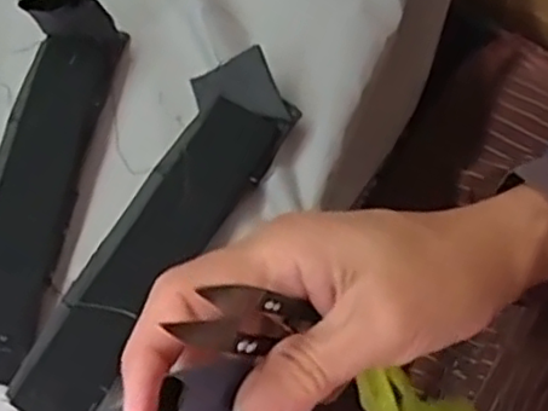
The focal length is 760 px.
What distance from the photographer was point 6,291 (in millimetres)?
394

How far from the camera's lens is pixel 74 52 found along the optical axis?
16.46 inches

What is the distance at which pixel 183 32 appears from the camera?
43.3cm

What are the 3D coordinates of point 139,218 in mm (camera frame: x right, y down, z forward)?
(-69, 6, 398)

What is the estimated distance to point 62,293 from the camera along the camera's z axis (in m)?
0.394

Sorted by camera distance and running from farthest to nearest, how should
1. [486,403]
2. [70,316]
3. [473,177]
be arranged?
1. [473,177]
2. [486,403]
3. [70,316]

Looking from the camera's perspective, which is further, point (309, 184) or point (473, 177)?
point (473, 177)

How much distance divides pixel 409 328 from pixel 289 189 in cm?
18.6

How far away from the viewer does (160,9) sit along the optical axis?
44.0 centimetres

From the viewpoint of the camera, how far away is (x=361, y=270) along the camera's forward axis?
0.238m

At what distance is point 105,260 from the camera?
39.1 cm

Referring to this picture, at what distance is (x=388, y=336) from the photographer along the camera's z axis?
23.2 centimetres

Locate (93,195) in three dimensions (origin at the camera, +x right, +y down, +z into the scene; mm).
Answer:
(-96, -6, 414)

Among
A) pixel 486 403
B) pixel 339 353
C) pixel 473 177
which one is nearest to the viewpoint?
pixel 339 353

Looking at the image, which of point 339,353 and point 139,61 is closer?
point 339,353

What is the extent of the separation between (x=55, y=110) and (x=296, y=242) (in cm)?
22.1

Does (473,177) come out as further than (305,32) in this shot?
Yes

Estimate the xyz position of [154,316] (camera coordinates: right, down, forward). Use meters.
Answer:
(-0.036, 0.033, 0.233)

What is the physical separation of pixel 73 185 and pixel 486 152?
29.3cm

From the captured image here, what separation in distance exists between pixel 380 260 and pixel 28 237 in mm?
228

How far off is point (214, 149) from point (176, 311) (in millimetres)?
181

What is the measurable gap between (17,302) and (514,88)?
37.0 cm

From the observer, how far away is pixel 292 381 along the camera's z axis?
234mm
